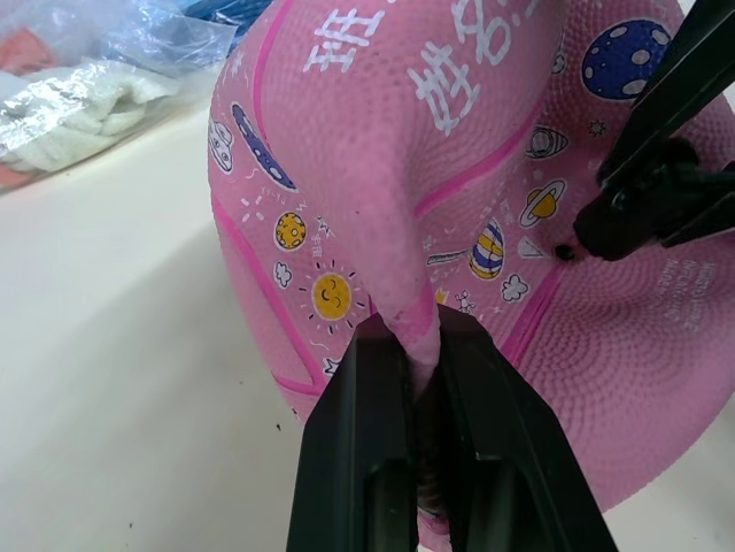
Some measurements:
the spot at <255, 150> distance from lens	114 millimetres
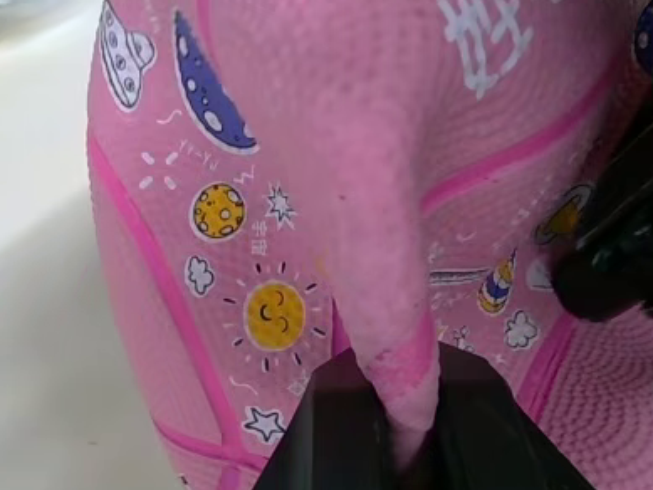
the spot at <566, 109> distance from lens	100 millimetres
